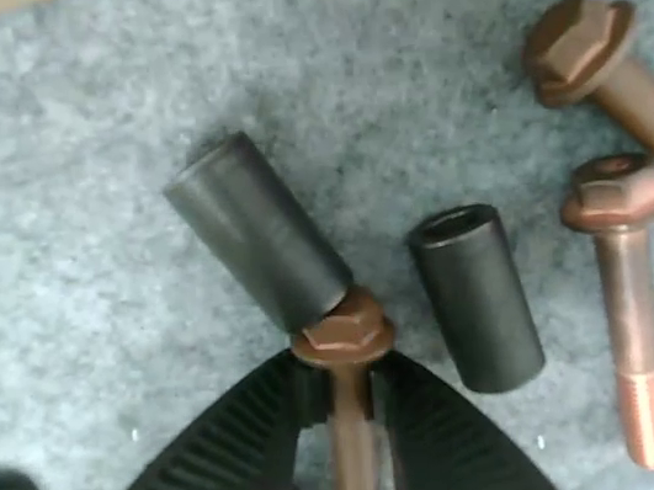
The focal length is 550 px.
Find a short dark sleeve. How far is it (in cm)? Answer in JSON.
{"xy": [474, 298], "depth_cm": 10.3}
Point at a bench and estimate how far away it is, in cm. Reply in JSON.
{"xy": [275, 53], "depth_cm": 10.2}
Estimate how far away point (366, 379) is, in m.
0.110
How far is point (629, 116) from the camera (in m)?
0.100
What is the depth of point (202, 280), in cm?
11.4
